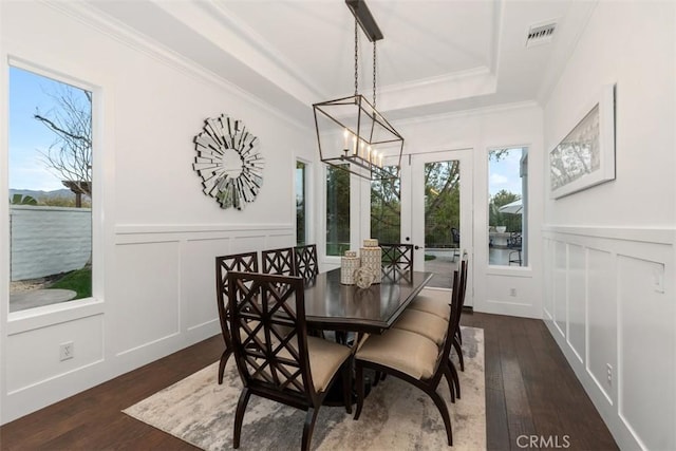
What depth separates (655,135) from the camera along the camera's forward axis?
4.54 ft

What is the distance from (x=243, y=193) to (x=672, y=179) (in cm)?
345

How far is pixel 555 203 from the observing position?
329 centimetres

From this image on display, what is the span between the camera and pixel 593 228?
6.79 feet

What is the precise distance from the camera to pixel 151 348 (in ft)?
8.84

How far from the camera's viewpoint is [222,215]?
11.2 ft

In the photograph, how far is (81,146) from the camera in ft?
7.66

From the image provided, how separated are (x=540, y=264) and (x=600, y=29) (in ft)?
8.79

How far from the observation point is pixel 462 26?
109 inches

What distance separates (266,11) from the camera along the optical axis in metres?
2.57

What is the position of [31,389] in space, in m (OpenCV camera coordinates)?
(-1.95, 1.04, 1.98)

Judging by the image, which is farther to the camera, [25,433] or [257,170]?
[257,170]

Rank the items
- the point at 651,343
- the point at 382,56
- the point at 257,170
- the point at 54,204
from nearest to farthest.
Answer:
1. the point at 651,343
2. the point at 54,204
3. the point at 382,56
4. the point at 257,170

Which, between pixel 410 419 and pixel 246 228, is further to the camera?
pixel 246 228

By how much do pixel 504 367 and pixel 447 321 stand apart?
2.12 feet

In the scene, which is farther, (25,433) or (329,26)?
(329,26)

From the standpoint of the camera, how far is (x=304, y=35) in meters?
2.90

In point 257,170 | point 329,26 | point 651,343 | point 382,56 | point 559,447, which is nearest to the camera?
point 651,343

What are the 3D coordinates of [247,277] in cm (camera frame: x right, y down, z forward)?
(-44, 25, 150)

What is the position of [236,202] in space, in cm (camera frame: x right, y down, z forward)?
(-117, -27, 357)

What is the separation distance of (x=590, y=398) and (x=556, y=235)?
1.55 meters

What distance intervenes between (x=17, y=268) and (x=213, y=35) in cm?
224

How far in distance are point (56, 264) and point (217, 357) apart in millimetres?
1424
